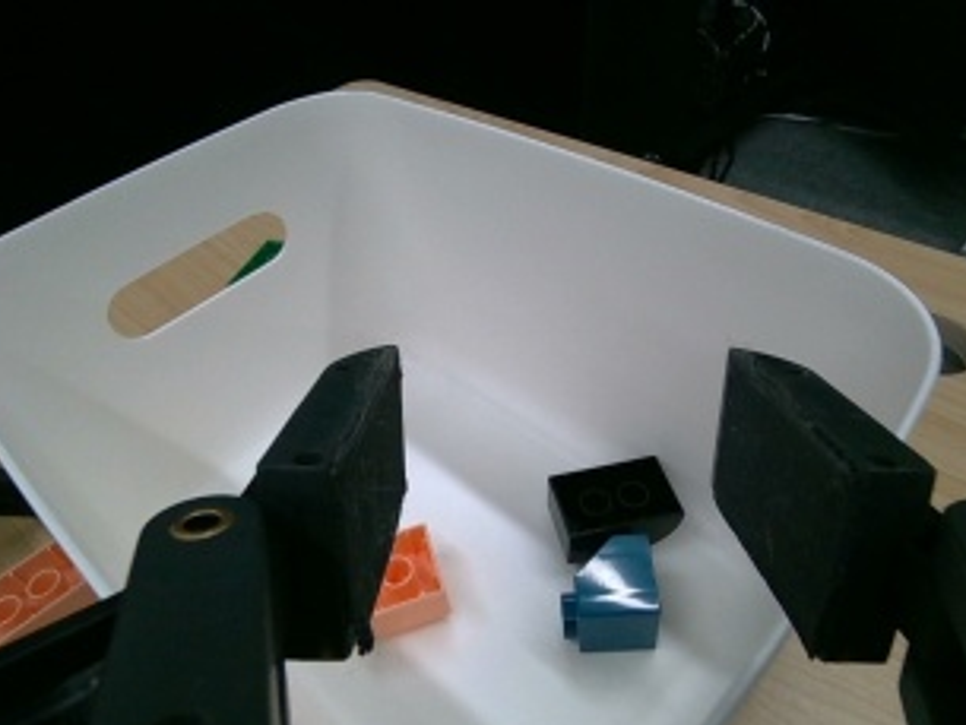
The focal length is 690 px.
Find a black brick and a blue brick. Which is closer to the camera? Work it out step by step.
Black brick: at (619, 504), depth ≈ 27.3 cm
Blue brick: at (619, 599), depth ≈ 23.7 cm
Comparison: 23.7 < 27.3
Closer: blue brick
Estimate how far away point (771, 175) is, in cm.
165.7
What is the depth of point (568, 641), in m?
0.26
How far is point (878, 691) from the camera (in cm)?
24.5
